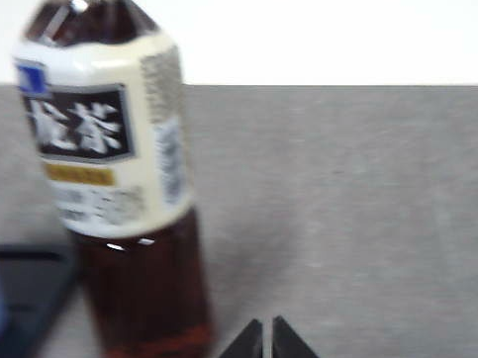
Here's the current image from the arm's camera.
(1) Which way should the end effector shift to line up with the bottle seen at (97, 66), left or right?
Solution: Left.
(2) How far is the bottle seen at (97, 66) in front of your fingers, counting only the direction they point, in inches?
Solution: 2.3 inches.
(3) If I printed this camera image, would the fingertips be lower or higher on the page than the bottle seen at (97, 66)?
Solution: Lower.
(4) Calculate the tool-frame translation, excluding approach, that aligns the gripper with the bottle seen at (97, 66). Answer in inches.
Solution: 2.3 inches to the left; 2.7 inches up.
